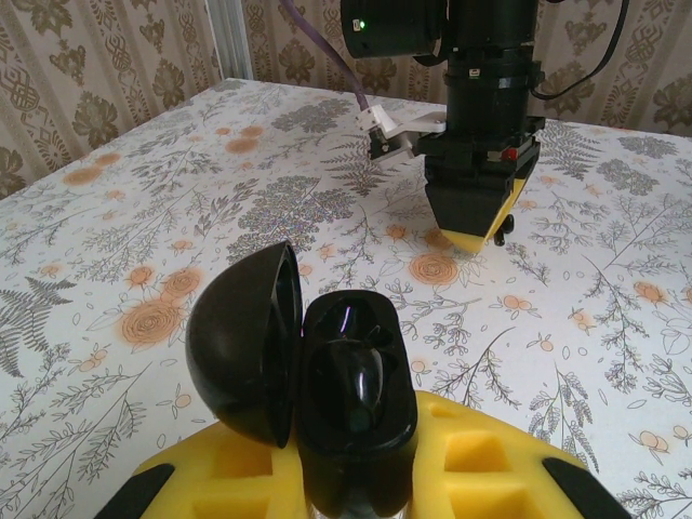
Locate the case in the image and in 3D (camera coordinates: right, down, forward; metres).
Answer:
(357, 378), at (0.001, 0.018, 0.063)

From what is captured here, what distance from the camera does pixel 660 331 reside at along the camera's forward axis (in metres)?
0.289

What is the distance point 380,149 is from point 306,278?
121 mm

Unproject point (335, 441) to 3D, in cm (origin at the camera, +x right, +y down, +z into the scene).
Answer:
(-0.2, 2.7, 6.2)

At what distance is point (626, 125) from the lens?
583mm

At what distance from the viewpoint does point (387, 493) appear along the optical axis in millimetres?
66

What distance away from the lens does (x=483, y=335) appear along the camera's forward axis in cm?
29.1

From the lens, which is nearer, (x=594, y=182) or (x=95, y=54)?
(x=594, y=182)

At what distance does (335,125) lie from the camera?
0.558 metres

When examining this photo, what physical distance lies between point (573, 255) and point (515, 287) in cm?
6.9

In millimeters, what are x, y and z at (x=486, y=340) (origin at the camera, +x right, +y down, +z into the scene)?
(93, 55, 288)

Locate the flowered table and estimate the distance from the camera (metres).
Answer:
(130,216), 0.410 metres

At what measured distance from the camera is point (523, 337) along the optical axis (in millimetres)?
288

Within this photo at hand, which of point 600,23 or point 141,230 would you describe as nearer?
point 141,230

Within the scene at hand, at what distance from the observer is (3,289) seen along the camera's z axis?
337 mm

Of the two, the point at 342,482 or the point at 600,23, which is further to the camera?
the point at 600,23

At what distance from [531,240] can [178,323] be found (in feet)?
0.974

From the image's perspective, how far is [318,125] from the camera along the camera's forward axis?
55.9 cm

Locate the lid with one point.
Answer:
[243, 346]

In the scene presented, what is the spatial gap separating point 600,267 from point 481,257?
0.311 feet
